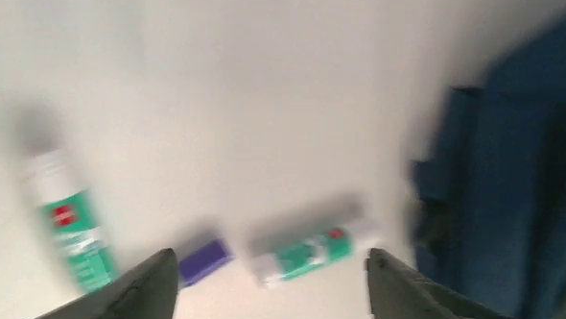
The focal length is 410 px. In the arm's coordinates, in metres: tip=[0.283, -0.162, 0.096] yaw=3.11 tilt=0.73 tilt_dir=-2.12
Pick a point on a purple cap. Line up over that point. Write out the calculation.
Purple cap: pixel (210, 257)
Where the gripper would land: (210, 206)
Offset right in the image ≈ -0.003 m
Offset up in the image ≈ -0.027 m
Image right, in the arm's axes = (cos(yaw), sin(yaw)) = (cos(3.11), sin(3.11)) = (-1.000, 0.032)
Image up, in the arm's axes = (-sin(yaw), cos(yaw)) = (-0.032, -1.000)
Move = offset right × image right + offset up × image up = -0.003 × (-1.000, 0.032) + (-0.027) × (-0.032, -1.000) = (0.004, 0.027) m
New position = tip + move = (0.283, -0.162) + (0.004, 0.027) = (0.287, -0.135) m
Distance to move = √(0.004² + 0.027²) = 0.027 m
Already lined up (within 0.02 m)? 0.027 ≥ 0.02, so no
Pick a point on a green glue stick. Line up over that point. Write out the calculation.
Green glue stick: pixel (52, 182)
Where the gripper would land: (210, 206)
Offset right in the image ≈ -0.074 m
Offset up in the image ≈ 0.021 m
Image right, in the arm's axes = (cos(yaw), sin(yaw)) = (cos(3.11), sin(3.11)) = (-1.000, 0.032)
Image up, in the arm's axes = (-sin(yaw), cos(yaw)) = (-0.032, -1.000)
Move = offset right × image right + offset up × image up = -0.074 × (-1.000, 0.032) + 0.021 × (-0.032, -1.000) = (0.073, -0.023) m
New position = tip + move = (0.283, -0.162) + (0.073, -0.023) = (0.356, -0.185) m
Distance to move = √(0.073² + (-0.023)²) = 0.077 m
Already lined up (within 0.02 m)? 0.077 ≥ 0.02, so no
